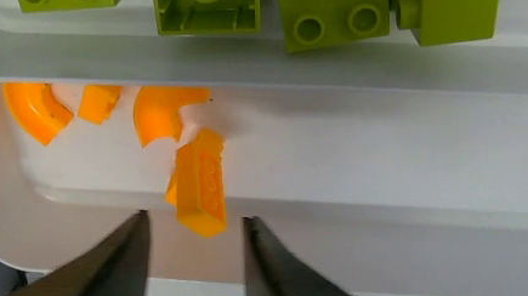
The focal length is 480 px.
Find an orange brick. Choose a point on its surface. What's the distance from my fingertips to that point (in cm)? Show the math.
Where the fingertips would meet: at (195, 223), depth ≈ 14.9 cm
Orange brick: at (198, 191), depth ≈ 16.9 cm
Ahead = object depth - fingertip depth = 16.9 - 14.9 = 2.0 cm
Right of the fingertips ≈ 0.0 cm
Down from the fingertips ≈ -0.9 cm
Total distance = √(ahead² + right² + down²) = √(2.0² + 0.0² + (-0.9)²) = 2.2 cm
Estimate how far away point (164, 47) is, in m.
0.163
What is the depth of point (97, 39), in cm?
16.9
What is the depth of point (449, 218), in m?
0.205
